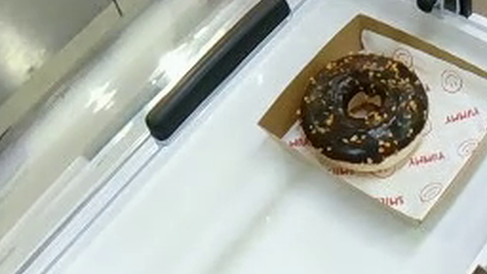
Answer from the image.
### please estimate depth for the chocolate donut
0.495 meters

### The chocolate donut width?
0.089 meters

